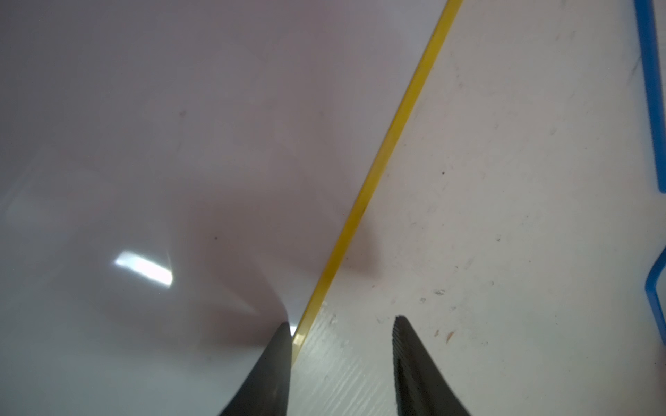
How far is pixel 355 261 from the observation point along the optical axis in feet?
0.351

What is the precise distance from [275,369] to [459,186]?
0.110 meters

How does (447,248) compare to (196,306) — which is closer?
(196,306)

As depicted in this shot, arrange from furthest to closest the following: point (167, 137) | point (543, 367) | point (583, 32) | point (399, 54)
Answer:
point (543, 367) → point (583, 32) → point (399, 54) → point (167, 137)

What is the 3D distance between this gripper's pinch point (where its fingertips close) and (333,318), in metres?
0.015

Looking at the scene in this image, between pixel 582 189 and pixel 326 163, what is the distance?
0.613 feet

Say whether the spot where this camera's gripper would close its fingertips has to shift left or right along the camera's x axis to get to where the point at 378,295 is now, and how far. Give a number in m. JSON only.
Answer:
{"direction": "right", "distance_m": 0.022}

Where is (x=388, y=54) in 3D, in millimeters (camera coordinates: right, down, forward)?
(21, -54, 90)

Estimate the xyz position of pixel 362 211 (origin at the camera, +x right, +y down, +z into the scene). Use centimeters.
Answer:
(1.2, 0.3, 10.2)

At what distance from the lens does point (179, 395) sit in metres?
0.091

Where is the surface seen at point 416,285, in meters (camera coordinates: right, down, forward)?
(0.044, 0.041, 0.125)

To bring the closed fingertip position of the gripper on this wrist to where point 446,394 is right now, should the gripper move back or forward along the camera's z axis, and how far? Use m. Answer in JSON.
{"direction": "back", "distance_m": 0.034}

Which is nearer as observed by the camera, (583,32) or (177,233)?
(177,233)

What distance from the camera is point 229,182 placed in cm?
8.0

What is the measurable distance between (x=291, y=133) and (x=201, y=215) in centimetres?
4.1

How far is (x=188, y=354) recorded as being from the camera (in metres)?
0.089

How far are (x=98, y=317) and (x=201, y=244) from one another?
0.037 metres

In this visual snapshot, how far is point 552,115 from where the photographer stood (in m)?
0.132

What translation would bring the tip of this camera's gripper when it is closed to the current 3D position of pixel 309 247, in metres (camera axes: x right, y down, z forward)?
(-0.011, -0.034, 0.001)

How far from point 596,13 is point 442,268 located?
0.154 metres

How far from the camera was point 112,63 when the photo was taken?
0.206ft

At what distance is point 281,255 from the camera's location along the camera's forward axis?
93 mm

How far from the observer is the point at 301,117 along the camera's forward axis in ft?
0.273

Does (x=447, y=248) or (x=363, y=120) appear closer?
(x=363, y=120)

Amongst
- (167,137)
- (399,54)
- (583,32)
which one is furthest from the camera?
(583,32)

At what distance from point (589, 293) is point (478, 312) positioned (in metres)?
0.139

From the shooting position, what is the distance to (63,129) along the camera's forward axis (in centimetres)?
6.2
